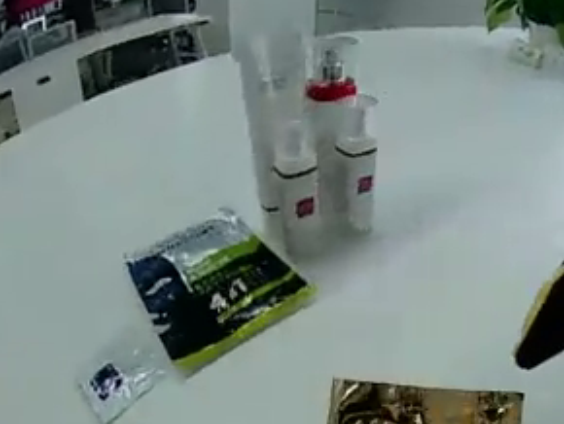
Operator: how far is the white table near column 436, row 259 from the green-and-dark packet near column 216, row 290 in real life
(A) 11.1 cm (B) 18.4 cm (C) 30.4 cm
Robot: (B) 18.4 cm
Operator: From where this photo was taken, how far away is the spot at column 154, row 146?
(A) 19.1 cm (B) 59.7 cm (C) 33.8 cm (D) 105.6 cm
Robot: (B) 59.7 cm
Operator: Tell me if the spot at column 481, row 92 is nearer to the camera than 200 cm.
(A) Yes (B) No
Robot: (A) Yes
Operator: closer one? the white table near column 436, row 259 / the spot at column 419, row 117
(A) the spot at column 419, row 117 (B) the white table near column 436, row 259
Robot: (B) the white table near column 436, row 259
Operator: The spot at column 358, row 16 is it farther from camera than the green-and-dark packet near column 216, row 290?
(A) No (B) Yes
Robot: (B) Yes
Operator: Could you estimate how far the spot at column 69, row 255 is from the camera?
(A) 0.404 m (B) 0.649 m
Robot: (A) 0.404 m
